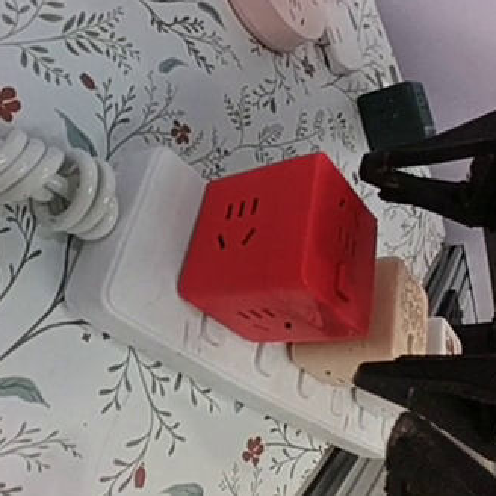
**If the robot clears objects from right to left in the image, which does it pick first, the red cube-shaped plug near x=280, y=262 or the white power strip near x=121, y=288?**
The red cube-shaped plug.

**If a reach ended at the white power strip instead of the red cube-shaped plug, which way must the arm go to fix it, right or left?**
Right.

